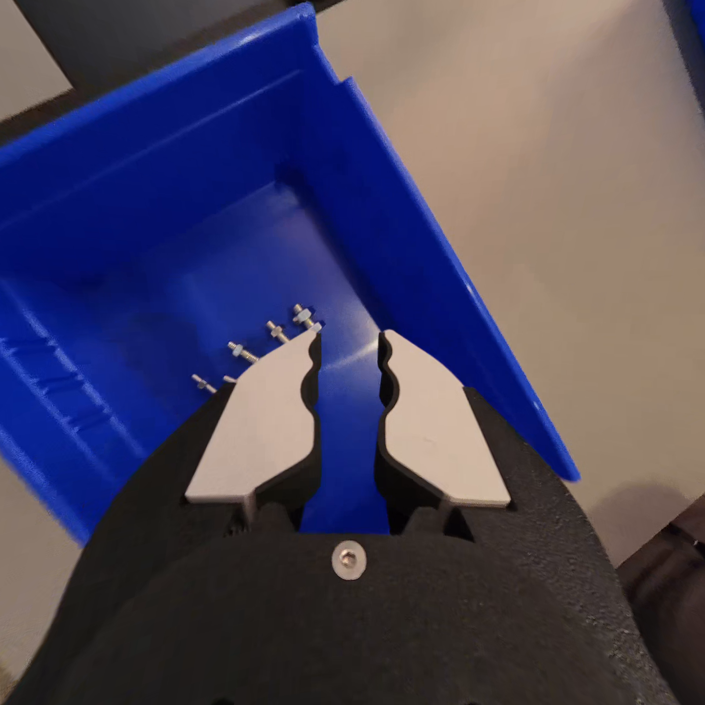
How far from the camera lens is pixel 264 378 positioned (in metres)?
0.096

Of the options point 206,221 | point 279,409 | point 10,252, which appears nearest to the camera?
point 279,409

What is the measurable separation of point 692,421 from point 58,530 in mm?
584

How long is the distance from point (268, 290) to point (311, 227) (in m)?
0.061

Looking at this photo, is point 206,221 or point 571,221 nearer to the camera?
point 206,221

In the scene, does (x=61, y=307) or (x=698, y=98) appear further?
(x=698, y=98)

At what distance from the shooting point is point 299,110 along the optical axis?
178 mm

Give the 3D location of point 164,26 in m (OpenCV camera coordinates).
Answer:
(-0.135, -0.234, 0.212)

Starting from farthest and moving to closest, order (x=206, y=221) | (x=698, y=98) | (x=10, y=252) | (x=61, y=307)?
(x=698, y=98) → (x=206, y=221) → (x=61, y=307) → (x=10, y=252)

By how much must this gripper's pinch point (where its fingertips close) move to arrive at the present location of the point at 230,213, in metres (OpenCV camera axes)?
(-0.091, -0.097, 0.079)

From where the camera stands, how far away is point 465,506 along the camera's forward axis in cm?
6.2

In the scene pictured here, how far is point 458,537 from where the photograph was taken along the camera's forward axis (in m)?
0.062

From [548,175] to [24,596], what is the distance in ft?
1.762

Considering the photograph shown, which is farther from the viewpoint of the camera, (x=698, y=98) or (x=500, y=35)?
(x=698, y=98)

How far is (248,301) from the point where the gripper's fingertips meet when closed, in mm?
119

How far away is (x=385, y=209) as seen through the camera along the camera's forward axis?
0.559 feet

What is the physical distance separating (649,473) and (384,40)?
0.478 m

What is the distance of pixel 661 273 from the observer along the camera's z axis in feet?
0.978

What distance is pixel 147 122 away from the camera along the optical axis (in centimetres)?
13.3

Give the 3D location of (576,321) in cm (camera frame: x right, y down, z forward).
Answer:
(21.4, -3.0, 28.3)

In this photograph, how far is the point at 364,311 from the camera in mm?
245

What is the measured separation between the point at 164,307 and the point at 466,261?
0.812 feet

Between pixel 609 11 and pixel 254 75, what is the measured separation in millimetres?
365

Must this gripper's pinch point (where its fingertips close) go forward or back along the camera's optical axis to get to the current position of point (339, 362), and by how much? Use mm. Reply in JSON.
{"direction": "forward", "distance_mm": 99}

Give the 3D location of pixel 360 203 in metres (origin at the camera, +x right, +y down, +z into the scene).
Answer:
(0.005, -0.096, 0.189)

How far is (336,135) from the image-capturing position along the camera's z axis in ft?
0.550

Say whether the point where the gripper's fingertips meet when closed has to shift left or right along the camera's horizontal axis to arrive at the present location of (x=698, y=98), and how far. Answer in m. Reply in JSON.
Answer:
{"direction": "right", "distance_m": 0.347}
